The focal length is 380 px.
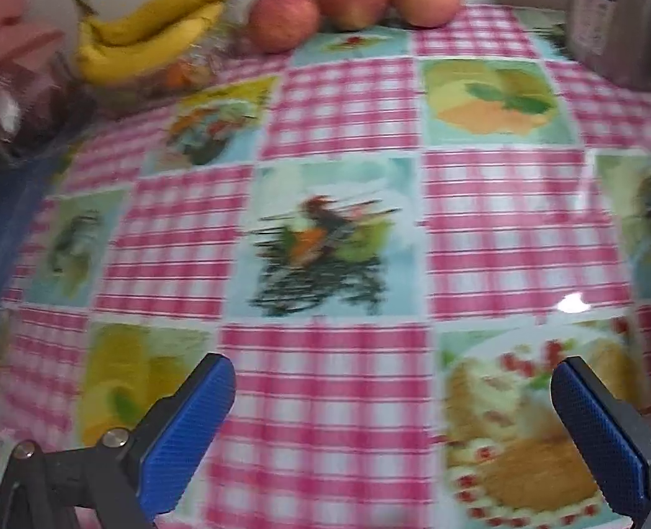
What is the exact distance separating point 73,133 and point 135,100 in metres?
0.131

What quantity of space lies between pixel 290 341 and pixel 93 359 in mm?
157

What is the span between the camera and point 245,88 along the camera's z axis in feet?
1.106

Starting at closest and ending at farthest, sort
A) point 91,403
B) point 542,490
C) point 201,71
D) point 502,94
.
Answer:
point 542,490
point 91,403
point 502,94
point 201,71

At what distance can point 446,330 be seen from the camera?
0.191 metres

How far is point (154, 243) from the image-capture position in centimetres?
27.2

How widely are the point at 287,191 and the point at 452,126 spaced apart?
5.07 inches

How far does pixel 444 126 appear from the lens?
0.255 m

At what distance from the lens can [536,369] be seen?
0.553 feet

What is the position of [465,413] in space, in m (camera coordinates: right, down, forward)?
(0.066, 0.075, 0.170)

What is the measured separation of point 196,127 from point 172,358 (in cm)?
20.9

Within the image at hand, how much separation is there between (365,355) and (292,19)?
0.324 m

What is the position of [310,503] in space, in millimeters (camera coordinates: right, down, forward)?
(-12, 120, 166)

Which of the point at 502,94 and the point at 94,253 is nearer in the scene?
the point at 502,94

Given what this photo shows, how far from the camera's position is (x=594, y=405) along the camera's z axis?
0.072 m

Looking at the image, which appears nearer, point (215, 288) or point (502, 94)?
point (215, 288)

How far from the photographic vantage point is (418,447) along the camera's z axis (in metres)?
0.167

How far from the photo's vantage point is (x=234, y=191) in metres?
0.274

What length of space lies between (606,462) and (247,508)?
173 millimetres

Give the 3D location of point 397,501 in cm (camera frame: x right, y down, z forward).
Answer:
(3.0, 11.5, 15.7)

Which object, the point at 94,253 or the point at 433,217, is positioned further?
the point at 94,253

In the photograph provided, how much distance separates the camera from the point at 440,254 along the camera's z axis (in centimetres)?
21.2

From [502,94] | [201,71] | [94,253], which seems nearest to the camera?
[502,94]
